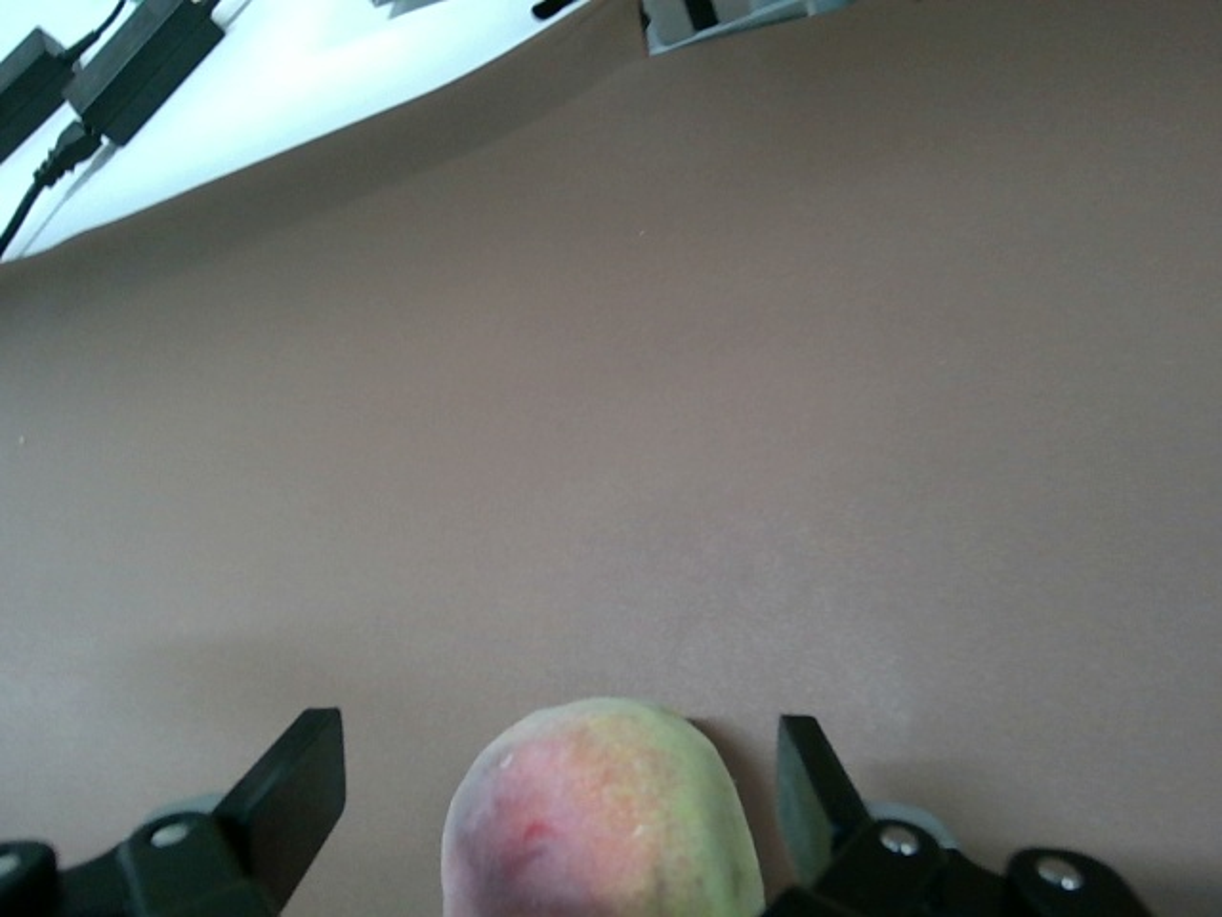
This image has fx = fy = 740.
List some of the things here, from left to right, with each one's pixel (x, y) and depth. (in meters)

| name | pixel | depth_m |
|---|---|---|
| black power adapter | [161, 42] | 0.509 |
| peach | [600, 807] | 0.154 |

